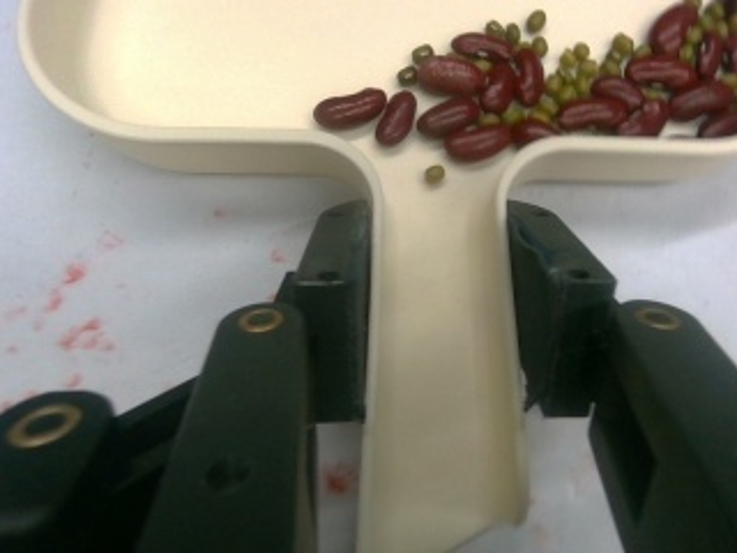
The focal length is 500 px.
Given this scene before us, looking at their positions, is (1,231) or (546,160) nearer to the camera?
(546,160)

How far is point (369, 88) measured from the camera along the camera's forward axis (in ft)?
0.363

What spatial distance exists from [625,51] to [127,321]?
134 millimetres

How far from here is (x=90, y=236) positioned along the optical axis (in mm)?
118

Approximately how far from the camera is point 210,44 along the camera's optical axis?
11.8cm

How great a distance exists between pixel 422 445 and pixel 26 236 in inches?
3.90

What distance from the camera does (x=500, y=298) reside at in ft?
0.288

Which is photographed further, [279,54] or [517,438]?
[279,54]

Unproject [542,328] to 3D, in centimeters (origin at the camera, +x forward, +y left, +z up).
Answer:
(6.7, -2.4, -0.7)

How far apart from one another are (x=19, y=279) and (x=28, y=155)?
0.102ft

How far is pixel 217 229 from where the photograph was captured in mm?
117

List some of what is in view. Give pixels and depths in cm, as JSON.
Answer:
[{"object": "beans", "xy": [563, 79], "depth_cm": 11.9}]

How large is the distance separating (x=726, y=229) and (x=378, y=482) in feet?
0.327

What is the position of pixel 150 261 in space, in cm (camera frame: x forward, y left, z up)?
(11.5, 4.8, 0.3)

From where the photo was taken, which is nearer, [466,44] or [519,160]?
[519,160]

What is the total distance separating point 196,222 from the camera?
11.8 cm

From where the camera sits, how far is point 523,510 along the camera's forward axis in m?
0.086

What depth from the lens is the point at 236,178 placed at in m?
0.120
